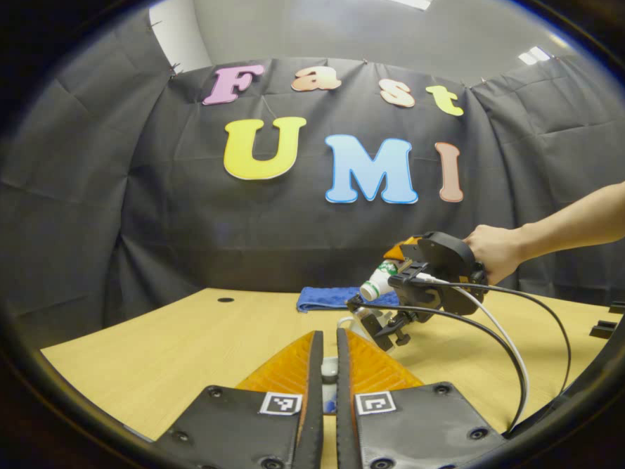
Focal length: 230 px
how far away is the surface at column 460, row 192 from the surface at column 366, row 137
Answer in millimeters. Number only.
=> 559
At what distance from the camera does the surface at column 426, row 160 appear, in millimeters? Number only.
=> 943
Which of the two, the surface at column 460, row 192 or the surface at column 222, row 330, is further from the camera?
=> surface at column 460, row 192
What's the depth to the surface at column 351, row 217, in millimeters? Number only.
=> 902
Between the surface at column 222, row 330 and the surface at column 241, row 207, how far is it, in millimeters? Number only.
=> 569
